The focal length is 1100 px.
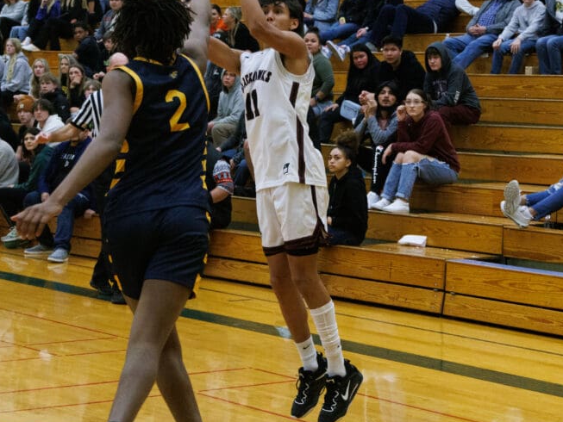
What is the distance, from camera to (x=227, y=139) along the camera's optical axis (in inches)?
421

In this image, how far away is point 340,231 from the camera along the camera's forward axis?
838cm

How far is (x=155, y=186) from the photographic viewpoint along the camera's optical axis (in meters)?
3.52

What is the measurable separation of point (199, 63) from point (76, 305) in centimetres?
438

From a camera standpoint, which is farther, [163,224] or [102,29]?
[102,29]

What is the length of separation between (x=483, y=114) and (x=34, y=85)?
525 cm

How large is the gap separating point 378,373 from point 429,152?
11.5 feet

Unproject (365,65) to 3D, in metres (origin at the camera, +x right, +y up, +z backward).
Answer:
(0.79, 1.39, -10.46)

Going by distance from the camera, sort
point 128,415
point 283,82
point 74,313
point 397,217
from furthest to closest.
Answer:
point 397,217 → point 74,313 → point 283,82 → point 128,415

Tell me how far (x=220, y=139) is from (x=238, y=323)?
371 cm

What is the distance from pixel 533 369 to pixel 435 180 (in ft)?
10.1

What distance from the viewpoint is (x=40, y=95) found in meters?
12.2

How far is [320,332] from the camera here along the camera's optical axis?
5.05 m

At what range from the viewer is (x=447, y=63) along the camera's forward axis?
9864 mm

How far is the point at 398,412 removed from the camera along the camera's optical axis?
5225mm

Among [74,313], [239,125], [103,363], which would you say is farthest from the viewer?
[239,125]

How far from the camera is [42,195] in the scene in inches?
409

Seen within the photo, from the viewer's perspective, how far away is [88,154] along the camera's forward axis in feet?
10.9

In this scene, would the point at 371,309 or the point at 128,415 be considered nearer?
the point at 128,415

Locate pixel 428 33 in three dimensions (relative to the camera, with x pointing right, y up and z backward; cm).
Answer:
(163, 197, -1217)

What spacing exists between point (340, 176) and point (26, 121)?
15.9ft

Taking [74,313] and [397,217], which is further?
[397,217]

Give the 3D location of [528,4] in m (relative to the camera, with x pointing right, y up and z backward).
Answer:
(2.43, 2.03, -10.84)
